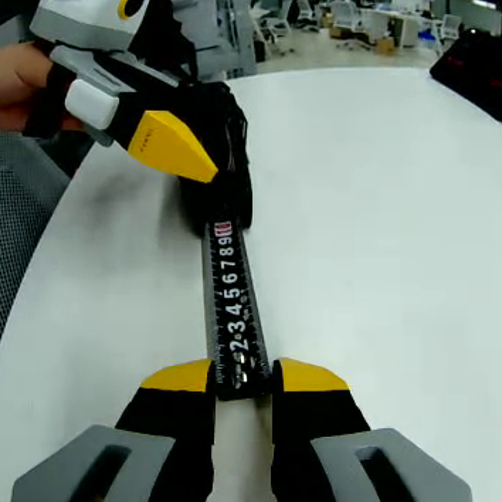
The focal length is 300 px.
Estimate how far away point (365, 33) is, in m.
3.91
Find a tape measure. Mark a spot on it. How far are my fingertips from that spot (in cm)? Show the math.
Where the fingertips would meet: at (254, 347), depth ≈ 12.5 cm
Tape measure: at (236, 345), depth ≈ 11.7 cm
Ahead = object depth - fingertip depth = 11.7 - 12.5 = -0.8 cm
Right of the fingertips ≈ -0.8 cm
Down from the fingertips ≈ -0.5 cm
Straight-line distance = √(ahead² + right² + down²) = √((-0.8)² + (-0.8)² + (-0.5)²) = 1.2 cm
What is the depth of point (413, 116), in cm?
31.0
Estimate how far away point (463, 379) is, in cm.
10.0
